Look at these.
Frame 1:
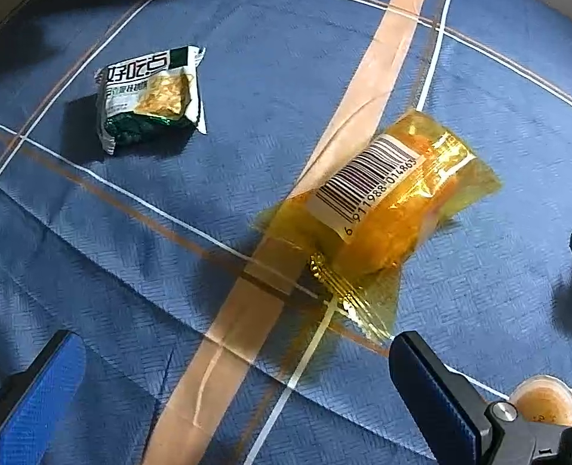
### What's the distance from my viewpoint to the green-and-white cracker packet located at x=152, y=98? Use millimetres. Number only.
183

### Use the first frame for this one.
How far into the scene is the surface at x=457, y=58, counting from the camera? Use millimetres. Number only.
224

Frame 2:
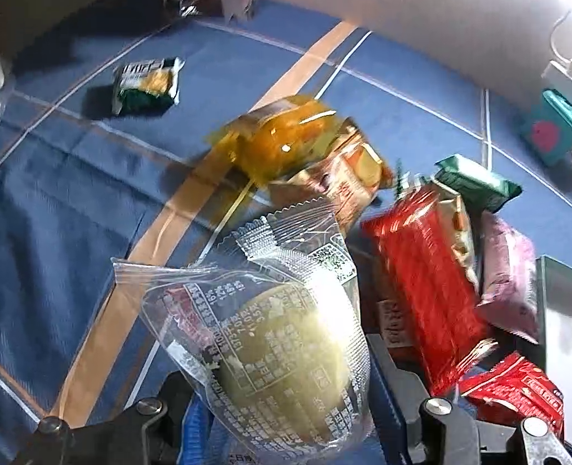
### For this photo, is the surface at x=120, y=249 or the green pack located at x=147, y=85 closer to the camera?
surface at x=120, y=249

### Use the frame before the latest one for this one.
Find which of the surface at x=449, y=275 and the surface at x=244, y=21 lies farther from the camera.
surface at x=244, y=21

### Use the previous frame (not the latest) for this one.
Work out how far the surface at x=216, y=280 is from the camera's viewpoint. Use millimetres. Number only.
171

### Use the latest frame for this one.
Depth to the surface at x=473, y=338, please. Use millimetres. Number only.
203

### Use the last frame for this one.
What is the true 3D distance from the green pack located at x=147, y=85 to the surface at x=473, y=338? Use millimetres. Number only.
337

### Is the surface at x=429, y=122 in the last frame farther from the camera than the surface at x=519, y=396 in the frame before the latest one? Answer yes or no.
yes

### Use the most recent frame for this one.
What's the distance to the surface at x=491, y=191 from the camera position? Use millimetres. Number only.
255

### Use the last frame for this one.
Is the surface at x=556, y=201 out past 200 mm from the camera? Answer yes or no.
yes

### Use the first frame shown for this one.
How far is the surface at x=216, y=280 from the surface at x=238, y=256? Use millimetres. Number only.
15

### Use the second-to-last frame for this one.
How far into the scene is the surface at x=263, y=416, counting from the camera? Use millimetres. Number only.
149

